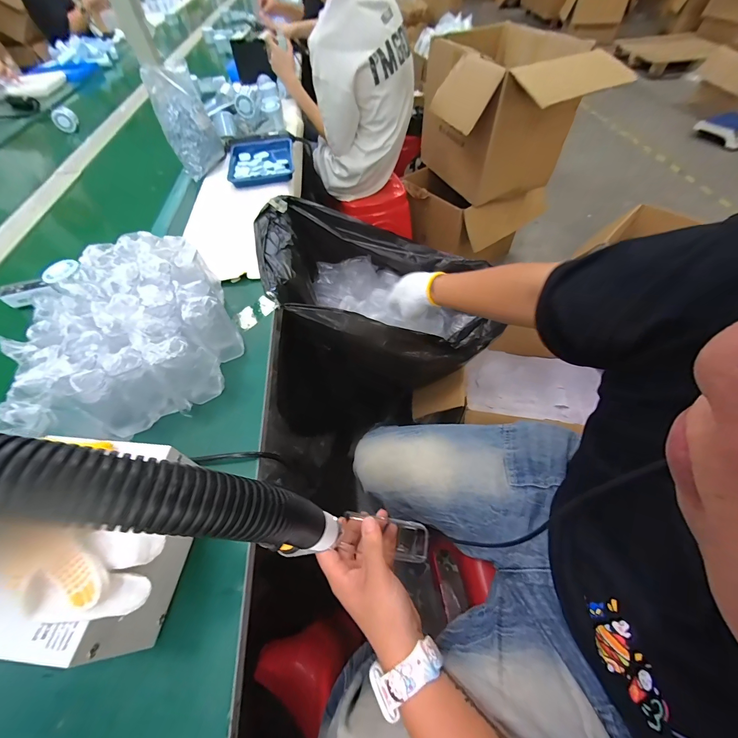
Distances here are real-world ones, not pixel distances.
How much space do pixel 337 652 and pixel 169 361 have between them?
1.937 ft

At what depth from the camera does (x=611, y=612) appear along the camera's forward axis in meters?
0.262

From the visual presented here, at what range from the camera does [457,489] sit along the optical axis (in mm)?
506

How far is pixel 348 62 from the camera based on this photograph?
0.918 meters

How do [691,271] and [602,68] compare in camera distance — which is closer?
[691,271]

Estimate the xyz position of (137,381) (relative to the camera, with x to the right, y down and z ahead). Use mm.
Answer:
(-277, 15, 381)

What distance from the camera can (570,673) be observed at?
332mm

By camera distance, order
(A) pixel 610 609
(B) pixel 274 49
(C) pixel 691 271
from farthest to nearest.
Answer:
(B) pixel 274 49, (A) pixel 610 609, (C) pixel 691 271

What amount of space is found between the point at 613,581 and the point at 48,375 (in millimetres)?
601

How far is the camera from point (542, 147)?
122.3 cm

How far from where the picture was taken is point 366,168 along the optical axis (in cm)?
114.0

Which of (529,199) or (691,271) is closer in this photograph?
(691,271)

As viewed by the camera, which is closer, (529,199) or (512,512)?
(512,512)

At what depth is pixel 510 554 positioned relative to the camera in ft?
1.429

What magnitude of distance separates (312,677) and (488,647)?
1.023ft

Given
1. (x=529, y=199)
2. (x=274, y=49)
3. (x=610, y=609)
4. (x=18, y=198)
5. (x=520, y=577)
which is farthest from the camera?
(x=18, y=198)

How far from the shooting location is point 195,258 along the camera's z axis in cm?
48.2

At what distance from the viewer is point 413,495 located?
0.536 metres

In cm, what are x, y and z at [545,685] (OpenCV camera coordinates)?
(18.1, 32.3, 32.6)

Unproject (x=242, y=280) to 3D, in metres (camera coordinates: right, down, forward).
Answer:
(-0.234, -0.163, 0.592)

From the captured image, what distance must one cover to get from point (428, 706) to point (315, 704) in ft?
0.989

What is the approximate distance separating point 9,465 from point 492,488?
51.0 centimetres

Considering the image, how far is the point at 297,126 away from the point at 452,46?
0.620m
